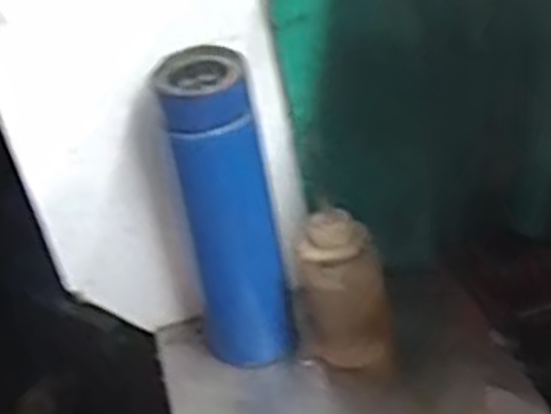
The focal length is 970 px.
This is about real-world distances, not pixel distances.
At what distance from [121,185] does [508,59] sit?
0.295 metres

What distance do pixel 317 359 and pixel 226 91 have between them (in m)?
0.216

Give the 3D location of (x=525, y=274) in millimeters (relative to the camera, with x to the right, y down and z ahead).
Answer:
(195, 52, 754)

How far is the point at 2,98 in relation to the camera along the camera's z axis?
0.675m

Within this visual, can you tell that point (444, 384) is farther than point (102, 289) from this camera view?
No

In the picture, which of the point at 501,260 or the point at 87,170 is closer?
the point at 87,170

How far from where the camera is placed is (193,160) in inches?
25.46

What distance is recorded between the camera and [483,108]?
0.724 m

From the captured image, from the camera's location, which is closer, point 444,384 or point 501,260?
point 444,384

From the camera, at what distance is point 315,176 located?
0.737 m

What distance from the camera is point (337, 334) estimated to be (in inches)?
26.14

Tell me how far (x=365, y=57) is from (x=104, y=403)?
88.6 centimetres

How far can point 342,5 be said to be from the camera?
676 millimetres

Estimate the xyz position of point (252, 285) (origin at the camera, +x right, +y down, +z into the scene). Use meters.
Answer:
(-0.017, 0.057, 0.709)

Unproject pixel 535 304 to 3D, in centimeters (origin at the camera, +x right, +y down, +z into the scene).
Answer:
(20.4, 7.6, 75.5)

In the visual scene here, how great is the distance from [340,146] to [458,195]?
10.0cm

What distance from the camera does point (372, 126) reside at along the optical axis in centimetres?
72.3

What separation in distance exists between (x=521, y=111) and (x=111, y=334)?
2.734 ft

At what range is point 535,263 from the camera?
0.751 meters

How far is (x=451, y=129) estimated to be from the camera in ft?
2.393

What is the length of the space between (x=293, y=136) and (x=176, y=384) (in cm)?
19.9
